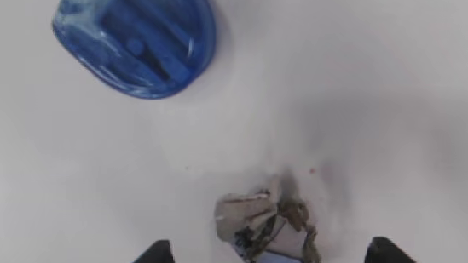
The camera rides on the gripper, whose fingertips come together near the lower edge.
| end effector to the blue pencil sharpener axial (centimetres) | 1.8 |
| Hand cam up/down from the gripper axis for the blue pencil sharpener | up |
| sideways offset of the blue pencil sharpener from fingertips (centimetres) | left by 3.4 |
